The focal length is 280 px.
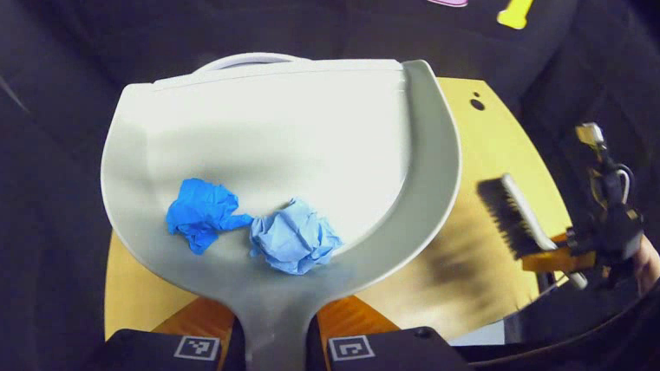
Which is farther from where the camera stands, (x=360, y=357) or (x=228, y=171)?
(x=228, y=171)

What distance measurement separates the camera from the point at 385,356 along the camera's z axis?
68 millimetres

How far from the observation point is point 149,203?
0.417 ft

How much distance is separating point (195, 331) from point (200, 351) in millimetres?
20

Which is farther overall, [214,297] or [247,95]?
[247,95]

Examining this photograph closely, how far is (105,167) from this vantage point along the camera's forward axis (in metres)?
0.10

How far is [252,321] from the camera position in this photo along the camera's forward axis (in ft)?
0.32

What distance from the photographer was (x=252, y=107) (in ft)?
0.48

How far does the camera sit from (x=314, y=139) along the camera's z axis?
15.2 centimetres

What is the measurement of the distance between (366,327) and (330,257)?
0.05m

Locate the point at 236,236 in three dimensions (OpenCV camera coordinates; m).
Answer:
(-0.049, 0.031, 0.139)

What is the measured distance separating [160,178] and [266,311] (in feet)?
0.33

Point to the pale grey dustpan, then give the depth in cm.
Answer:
[283,138], 15.0 cm

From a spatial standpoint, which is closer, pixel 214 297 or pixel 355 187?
pixel 214 297

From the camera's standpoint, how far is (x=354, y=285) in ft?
0.37

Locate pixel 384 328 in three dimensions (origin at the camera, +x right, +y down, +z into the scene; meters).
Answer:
(0.023, 0.060, 0.091)

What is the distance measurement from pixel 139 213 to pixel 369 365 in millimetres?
129

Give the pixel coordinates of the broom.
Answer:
(512, 212)

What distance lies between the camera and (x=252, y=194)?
0.473 ft
